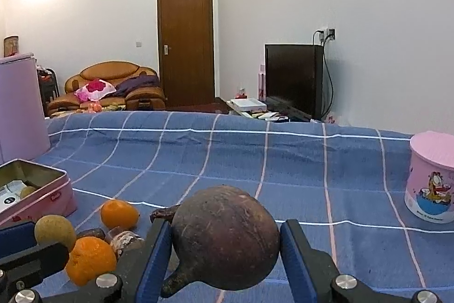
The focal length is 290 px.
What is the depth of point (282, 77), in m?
1.966
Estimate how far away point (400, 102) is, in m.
1.093
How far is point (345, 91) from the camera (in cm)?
151.3
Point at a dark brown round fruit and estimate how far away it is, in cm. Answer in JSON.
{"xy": [226, 243], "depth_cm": 10.2}
